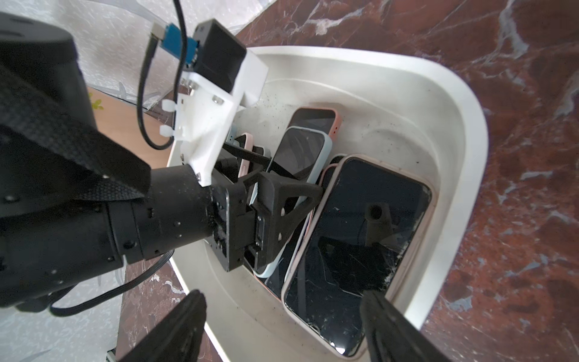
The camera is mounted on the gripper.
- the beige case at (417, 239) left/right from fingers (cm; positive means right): 10
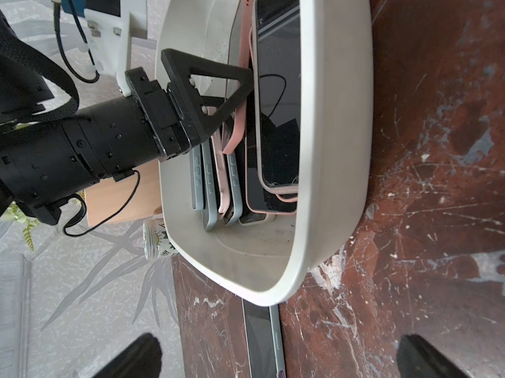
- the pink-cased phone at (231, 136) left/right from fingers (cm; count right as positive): -5
